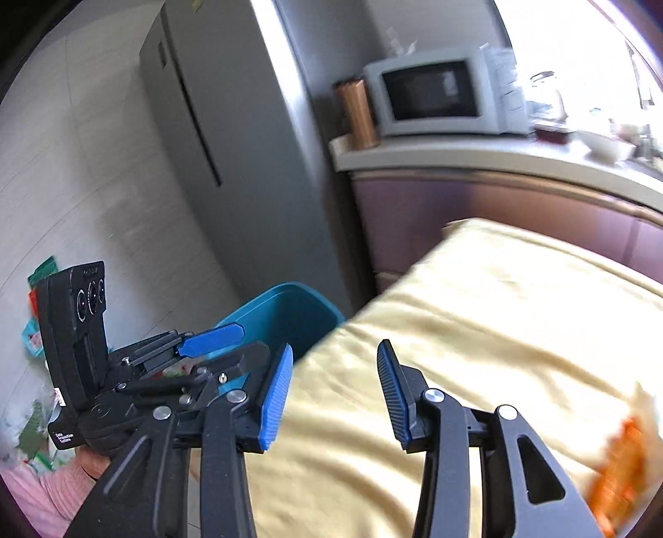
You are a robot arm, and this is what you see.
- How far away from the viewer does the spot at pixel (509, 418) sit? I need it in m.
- 0.060 meters.
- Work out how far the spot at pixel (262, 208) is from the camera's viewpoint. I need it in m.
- Approximately 0.815 meters.
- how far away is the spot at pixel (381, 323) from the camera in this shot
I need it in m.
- The spot at pixel (381, 323) sits about 0.244 meters away.
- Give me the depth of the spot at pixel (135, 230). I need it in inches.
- Estimated at 39.1 inches.
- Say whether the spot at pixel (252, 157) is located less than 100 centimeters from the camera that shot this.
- yep
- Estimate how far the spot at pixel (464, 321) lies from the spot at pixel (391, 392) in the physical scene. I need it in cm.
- 15.8 centimeters
